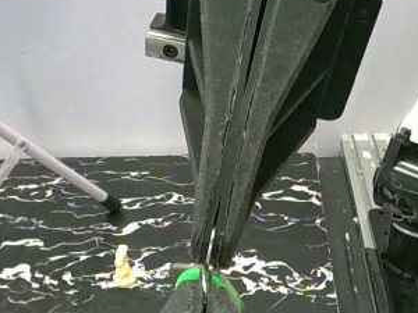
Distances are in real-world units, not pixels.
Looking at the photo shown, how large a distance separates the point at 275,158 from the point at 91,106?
2.149ft

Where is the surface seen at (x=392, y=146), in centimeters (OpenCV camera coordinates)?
(16.6, -0.8, 49.8)

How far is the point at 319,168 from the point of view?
77.1cm

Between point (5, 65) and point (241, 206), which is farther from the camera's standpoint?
point (5, 65)

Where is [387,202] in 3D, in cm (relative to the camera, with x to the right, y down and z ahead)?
(16.5, 4.3, 50.2)

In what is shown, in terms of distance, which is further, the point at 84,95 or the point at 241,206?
the point at 84,95

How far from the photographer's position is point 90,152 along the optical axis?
0.839 meters

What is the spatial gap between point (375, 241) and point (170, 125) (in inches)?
13.83

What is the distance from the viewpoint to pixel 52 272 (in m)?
0.593

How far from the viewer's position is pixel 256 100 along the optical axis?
150mm

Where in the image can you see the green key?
[190,274]

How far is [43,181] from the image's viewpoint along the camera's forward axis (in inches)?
30.18

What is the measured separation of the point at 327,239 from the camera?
2.023 ft

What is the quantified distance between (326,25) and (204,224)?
0.236 feet

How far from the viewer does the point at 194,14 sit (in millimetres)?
189

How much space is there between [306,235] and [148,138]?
0.311 meters

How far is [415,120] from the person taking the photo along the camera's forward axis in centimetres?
48.7

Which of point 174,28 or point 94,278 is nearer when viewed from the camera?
point 174,28
